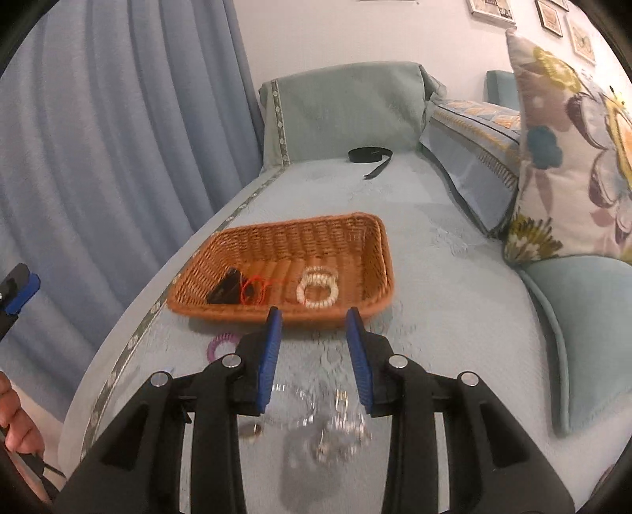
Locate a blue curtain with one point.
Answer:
[119, 138]

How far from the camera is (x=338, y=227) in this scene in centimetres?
37.6

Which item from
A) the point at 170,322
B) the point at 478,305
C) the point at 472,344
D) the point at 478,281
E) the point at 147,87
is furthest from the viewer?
the point at 147,87

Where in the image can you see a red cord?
(255, 290)

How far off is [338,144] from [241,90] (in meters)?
0.557

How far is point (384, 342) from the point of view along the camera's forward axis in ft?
0.299

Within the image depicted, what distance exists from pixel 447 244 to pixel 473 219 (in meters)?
0.151

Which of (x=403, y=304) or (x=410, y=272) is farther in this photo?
(x=410, y=272)

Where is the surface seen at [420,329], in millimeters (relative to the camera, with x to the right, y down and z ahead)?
(125, 86, 259)

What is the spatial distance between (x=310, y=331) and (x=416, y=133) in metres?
0.991

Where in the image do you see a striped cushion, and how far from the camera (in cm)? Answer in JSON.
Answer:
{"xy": [474, 134], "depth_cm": 45.7}

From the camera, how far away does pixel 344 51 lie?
2.919 feet

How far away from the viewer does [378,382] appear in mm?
70

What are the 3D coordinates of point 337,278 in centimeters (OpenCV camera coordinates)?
(3.1, 2.9, 32.5)

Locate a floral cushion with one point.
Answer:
(573, 158)

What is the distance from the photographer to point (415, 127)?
0.895 meters

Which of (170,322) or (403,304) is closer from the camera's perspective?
(403,304)

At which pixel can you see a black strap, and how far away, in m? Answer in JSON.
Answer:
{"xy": [369, 155], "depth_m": 0.910}

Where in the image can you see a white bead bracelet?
(318, 286)

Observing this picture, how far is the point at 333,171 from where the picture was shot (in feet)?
2.768

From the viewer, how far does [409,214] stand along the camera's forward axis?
1.600 feet

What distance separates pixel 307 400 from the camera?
0.217 metres

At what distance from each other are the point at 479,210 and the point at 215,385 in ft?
1.767
